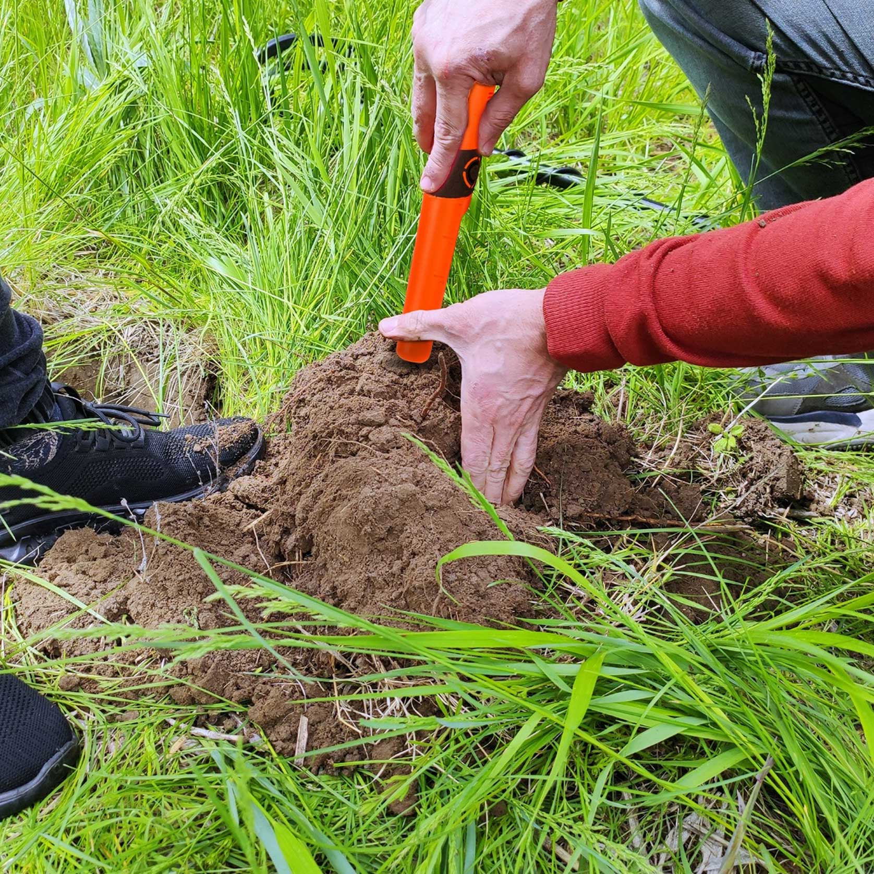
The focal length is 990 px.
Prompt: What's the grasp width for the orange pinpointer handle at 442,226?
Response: 3.1 centimetres

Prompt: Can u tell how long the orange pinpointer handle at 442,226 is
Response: 21.5 centimetres

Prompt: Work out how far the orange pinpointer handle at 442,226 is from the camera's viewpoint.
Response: 73.9 centimetres

